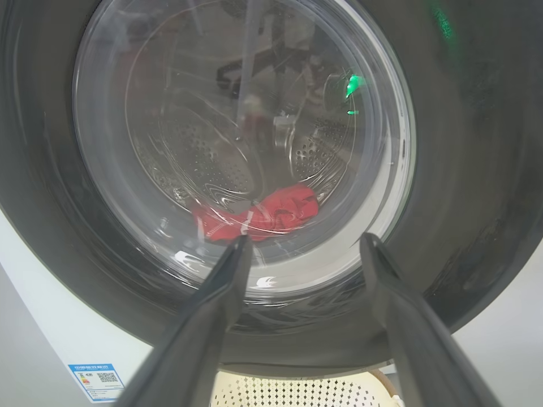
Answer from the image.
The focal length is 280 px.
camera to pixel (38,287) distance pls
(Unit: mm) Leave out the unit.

360

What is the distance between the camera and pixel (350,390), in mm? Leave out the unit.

414

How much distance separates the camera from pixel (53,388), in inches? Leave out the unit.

21.2

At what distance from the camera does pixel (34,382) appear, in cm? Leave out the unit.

54.9

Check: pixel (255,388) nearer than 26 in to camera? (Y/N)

Y.

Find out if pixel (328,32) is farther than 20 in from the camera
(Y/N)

N.

